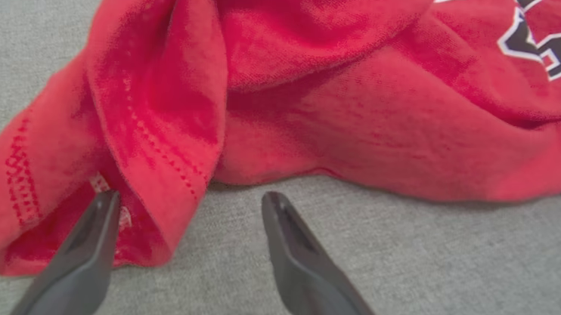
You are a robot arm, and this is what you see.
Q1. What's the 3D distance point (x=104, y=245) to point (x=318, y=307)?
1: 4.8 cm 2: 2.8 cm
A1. 1

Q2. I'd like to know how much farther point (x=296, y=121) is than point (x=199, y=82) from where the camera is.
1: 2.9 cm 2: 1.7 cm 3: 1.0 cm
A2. 1

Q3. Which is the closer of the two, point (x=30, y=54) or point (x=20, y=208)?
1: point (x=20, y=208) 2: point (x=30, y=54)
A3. 1

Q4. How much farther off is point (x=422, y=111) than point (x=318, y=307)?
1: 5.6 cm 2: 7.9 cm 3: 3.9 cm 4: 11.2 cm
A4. 1

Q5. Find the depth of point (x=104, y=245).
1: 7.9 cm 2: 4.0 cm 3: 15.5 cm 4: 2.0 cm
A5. 1

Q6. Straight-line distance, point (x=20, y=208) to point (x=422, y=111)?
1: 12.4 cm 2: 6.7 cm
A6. 1

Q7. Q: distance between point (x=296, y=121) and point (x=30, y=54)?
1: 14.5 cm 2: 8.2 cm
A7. 1

